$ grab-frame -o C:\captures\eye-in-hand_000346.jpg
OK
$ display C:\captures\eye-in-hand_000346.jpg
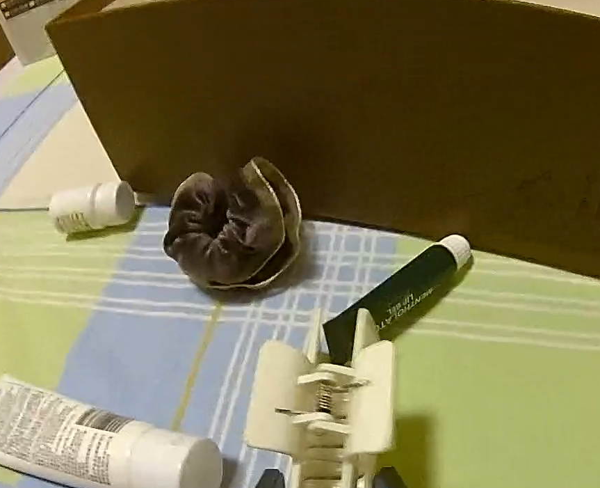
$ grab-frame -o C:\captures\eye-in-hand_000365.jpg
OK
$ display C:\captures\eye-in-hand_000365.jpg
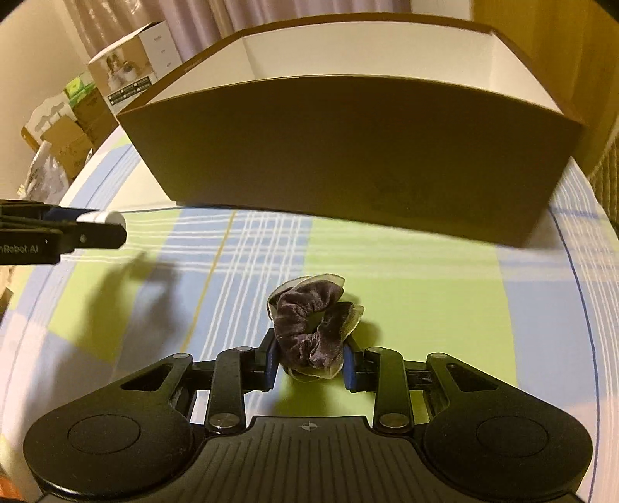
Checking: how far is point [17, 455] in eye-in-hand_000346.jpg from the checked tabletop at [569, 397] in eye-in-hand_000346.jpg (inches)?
8.8 inches
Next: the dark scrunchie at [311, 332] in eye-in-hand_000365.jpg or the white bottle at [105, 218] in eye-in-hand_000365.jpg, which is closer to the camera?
the dark scrunchie
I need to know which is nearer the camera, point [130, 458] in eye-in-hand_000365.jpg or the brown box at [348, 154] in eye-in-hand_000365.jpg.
point [130, 458] in eye-in-hand_000365.jpg
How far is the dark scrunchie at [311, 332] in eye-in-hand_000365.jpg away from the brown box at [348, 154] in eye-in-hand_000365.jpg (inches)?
4.3 inches
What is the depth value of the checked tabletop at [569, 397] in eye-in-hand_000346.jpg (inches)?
6.6 inches
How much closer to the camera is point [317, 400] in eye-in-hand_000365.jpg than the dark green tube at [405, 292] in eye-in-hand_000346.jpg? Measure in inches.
1.7 inches
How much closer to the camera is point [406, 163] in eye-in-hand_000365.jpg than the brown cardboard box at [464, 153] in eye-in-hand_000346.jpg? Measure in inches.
1.2 inches
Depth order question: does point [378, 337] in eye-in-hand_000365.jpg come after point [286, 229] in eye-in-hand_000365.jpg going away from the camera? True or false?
false
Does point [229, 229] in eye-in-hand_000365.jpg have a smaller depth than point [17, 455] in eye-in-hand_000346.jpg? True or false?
false
